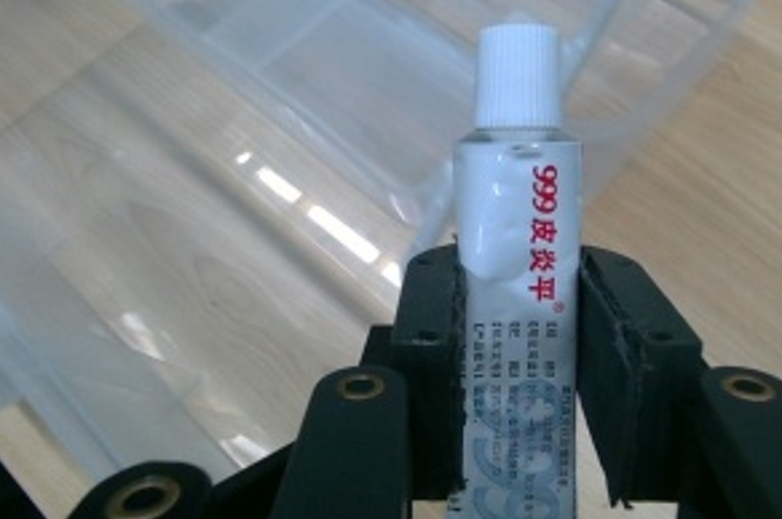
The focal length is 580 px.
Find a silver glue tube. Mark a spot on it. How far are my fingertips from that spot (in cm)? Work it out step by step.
Where the fingertips would meet: at (513, 301), depth ≈ 11.2 cm
Silver glue tube: at (510, 517), depth ≈ 9.4 cm
Ahead = object depth - fingertip depth = 9.4 - 11.2 = -1.8 cm
Right of the fingertips ≈ -0.2 cm
Down from the fingertips ≈ 3.4 cm
Total distance = √(ahead² + right² + down²) = √((-1.8)² + (-0.2)² + 3.4²) = 3.9 cm
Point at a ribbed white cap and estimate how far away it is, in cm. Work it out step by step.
Location: (518, 65)
Edges: (516, 25), (516, 127)
Apparent size = 127 - 25 = 102 px
True size ≈ 1.8 cm
Distance from the camera = focal length × true size / apparent size = 580 × 1.8 / 102 = 10.2 cm
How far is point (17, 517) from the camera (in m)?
0.279
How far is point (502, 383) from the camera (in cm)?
9.5
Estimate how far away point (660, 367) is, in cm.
7.5
